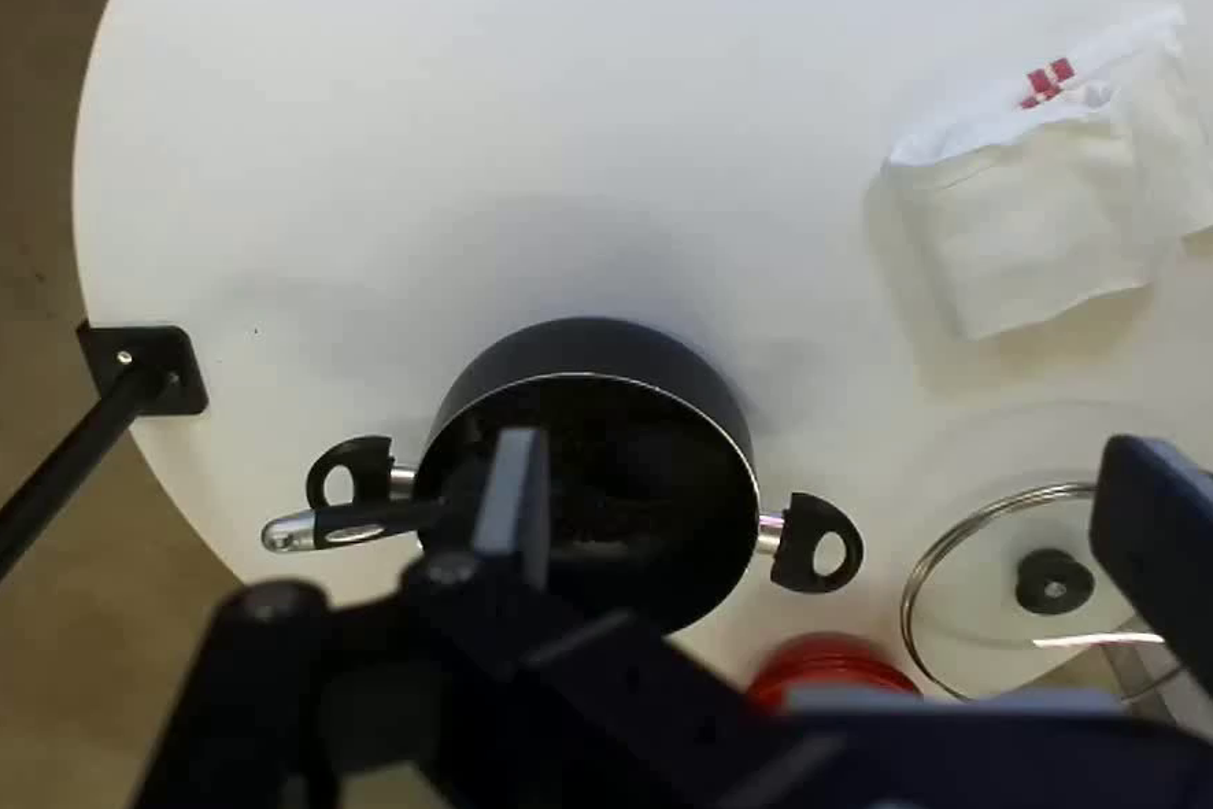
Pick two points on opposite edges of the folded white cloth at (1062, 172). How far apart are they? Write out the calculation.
Actual size ≈ 16.4 cm
Opposite edges: (1022, 74), (1113, 293)
Apparent size = sqrt((1113 - 1022)^2 + (293 - 74)^2) = 237 px
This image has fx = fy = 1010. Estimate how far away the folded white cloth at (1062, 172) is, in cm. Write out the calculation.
Depth = focal length * actual size / apparent size = 1010 * 16.4 / 237 = 69.9 cm
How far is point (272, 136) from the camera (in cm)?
67.8
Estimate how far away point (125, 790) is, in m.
2.027
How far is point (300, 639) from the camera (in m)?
0.102
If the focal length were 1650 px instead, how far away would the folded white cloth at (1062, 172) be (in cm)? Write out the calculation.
Depth = focal length * actual size / apparent size = 1650 * 16.4 / 237 = 114.2 cm
